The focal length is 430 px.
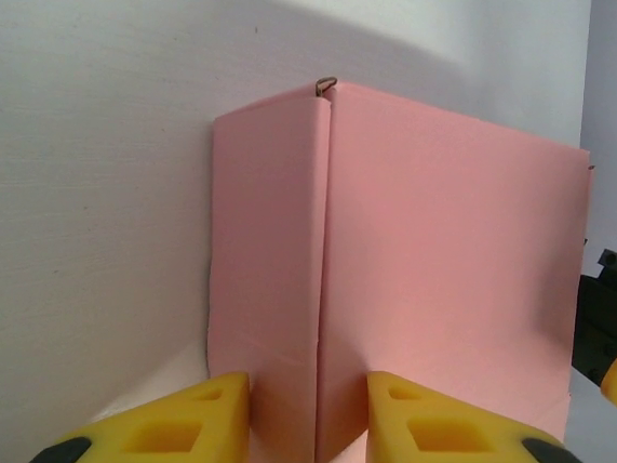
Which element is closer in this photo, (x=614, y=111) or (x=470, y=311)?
(x=470, y=311)

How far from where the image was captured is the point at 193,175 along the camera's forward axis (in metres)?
0.107

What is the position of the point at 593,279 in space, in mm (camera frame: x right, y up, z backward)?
(151, -25, -223)

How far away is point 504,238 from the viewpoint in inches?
5.27

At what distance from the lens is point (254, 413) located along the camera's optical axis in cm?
9.0

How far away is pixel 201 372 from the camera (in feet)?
0.371

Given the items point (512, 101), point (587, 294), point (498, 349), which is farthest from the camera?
point (512, 101)

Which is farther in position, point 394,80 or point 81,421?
point 394,80

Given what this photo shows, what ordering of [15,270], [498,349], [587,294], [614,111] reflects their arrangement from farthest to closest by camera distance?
[614,111] → [587,294] → [498,349] → [15,270]

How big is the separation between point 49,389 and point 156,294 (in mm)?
29

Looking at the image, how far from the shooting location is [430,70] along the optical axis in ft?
0.704

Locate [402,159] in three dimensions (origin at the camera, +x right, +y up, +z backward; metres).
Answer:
(0.020, 0.016, -0.092)

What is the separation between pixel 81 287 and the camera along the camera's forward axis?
87mm

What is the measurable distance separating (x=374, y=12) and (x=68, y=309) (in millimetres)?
152

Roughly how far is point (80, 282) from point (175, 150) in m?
0.037

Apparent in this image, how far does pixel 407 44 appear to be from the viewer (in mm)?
193

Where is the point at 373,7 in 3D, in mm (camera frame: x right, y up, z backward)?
(26, 88, -167)

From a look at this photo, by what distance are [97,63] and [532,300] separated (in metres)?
0.157

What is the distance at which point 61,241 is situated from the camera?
0.084 metres

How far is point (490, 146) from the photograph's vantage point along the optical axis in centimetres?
11.9

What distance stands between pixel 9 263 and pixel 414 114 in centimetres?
8.6

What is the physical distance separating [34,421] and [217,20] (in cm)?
10.1

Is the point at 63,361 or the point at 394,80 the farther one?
the point at 394,80
